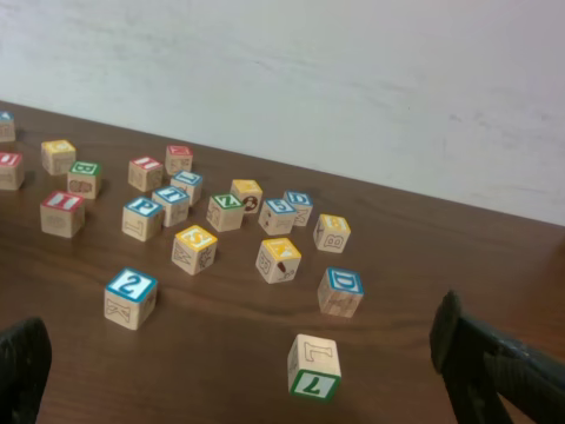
If a robot that mixes up left and right were told to grab the one on the right in this view, which of the yellow-faced cube located at (194, 247) or the green-lettered cube located at (314, 375) would it grab?
the yellow-faced cube
Cutting a strip off one side of this photo to lose the green-lettered cube located at (314, 375) but keep the yellow-faced cube located at (194, 247), which side should I cut, left or right?
right
